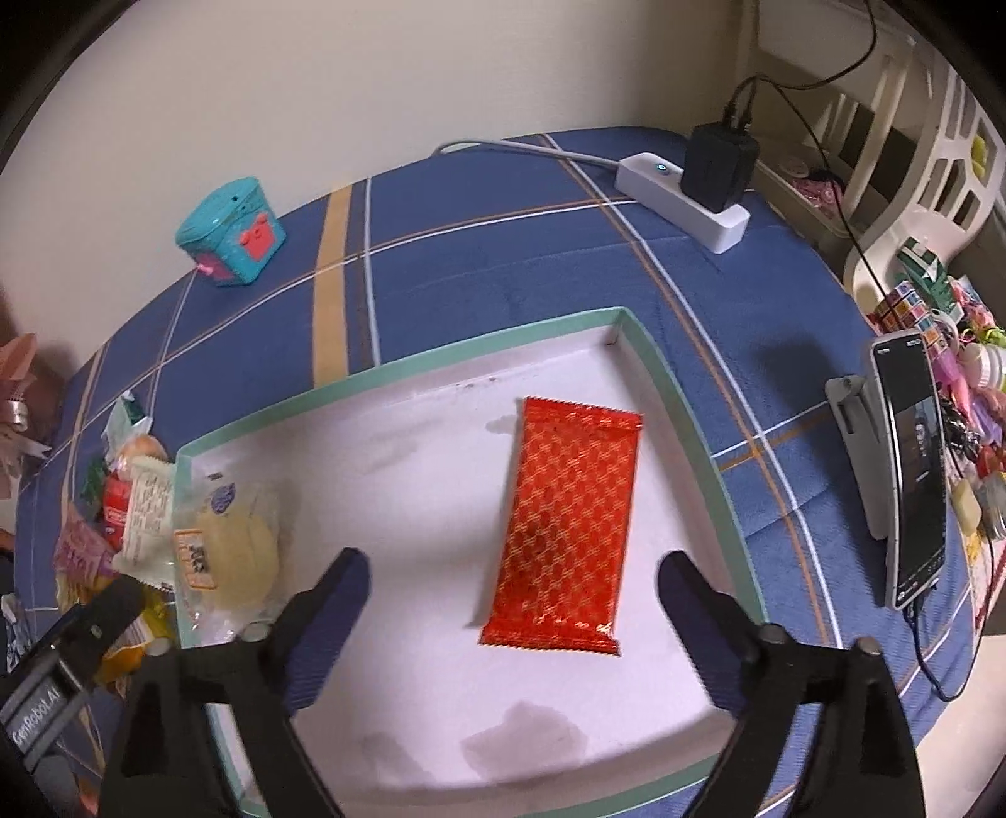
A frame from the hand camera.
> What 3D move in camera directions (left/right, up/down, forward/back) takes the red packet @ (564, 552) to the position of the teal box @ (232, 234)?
262 mm to the left, 227 mm up and 68 mm forward.
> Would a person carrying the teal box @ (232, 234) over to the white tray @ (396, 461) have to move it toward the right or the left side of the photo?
Right.
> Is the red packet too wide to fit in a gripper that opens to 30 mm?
Yes.
